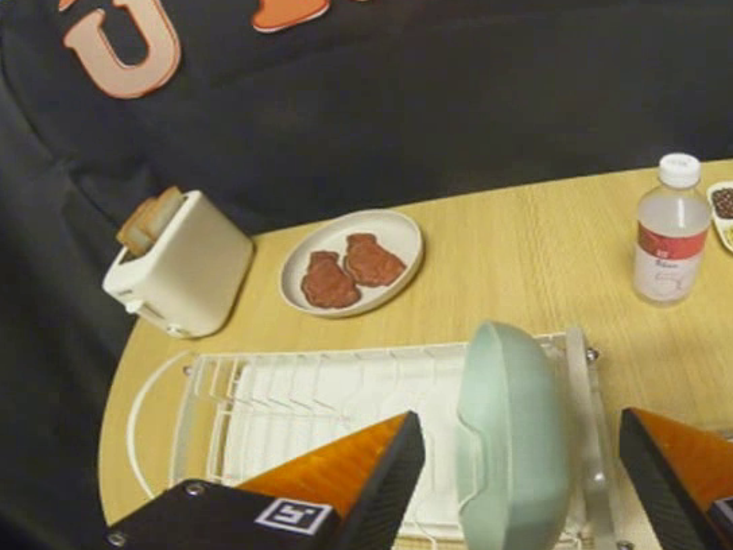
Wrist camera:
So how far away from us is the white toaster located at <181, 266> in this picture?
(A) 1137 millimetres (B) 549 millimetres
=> B
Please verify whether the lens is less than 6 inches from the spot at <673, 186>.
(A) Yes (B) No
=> B
